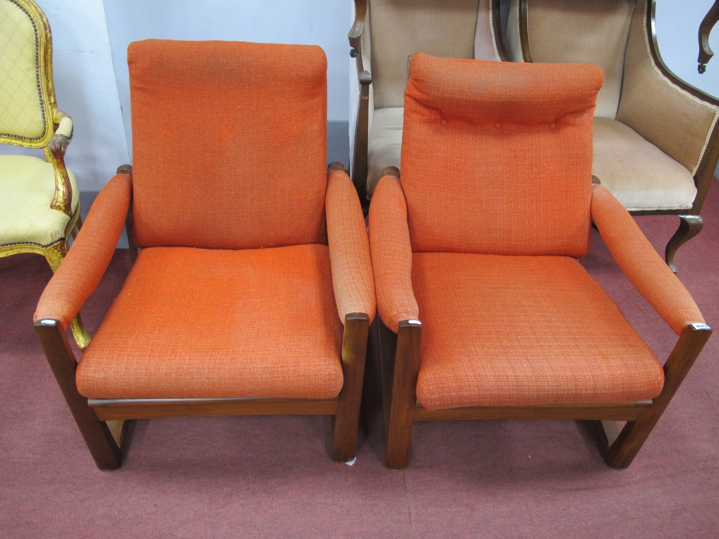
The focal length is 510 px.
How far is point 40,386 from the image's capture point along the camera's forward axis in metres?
1.54

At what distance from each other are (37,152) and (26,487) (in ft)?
4.17

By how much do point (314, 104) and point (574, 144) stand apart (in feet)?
2.48

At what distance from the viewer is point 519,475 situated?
54.5 inches

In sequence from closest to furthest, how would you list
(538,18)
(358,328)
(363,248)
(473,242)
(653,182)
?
(358,328) → (363,248) → (473,242) → (653,182) → (538,18)

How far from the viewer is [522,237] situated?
1497 millimetres

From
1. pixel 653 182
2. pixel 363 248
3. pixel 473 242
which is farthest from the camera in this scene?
pixel 653 182

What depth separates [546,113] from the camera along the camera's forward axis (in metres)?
1.42

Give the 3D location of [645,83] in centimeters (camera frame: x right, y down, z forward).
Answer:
(117, -76, 207)

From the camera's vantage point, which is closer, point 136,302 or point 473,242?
point 136,302

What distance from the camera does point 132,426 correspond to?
1.44 meters

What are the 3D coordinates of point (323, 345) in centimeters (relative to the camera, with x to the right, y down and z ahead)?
(-8, 17, 115)

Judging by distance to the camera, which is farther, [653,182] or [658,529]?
[653,182]

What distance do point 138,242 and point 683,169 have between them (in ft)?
6.23

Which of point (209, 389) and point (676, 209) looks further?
point (676, 209)

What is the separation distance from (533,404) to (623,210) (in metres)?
0.67

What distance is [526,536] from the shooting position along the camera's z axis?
1.25m

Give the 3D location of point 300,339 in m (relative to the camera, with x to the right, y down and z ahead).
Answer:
(-0.14, 0.16, 1.16)

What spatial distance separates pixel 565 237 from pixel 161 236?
3.88 ft

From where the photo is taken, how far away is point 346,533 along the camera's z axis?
1.23 metres

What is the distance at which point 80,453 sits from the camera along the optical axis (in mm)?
1367

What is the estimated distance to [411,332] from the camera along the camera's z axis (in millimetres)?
1057

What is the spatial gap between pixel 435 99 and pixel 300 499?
112 centimetres
